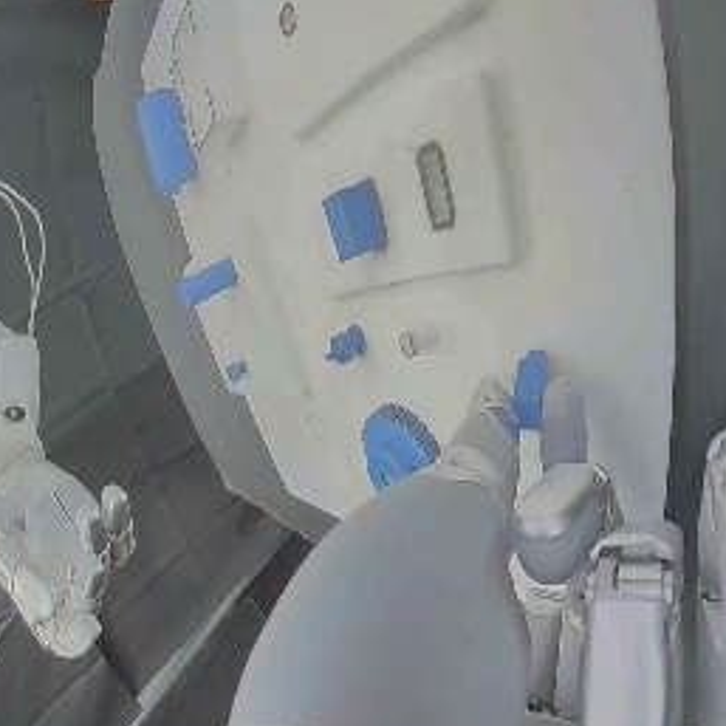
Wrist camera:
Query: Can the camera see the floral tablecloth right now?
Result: Nope
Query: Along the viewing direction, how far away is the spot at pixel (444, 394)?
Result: 17.8cm
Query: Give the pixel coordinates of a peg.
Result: (526, 388)
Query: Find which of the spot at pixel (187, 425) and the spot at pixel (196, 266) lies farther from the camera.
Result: The spot at pixel (187, 425)
